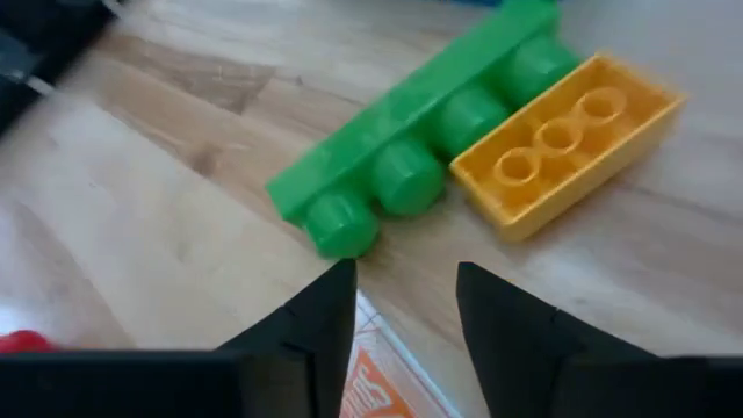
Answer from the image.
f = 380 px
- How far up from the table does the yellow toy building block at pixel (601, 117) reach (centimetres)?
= 2.4
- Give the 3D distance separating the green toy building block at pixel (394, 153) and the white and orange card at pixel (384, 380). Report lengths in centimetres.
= 8.1
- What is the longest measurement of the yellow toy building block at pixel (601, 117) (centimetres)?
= 6.4
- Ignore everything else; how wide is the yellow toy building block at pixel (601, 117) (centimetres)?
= 3.6
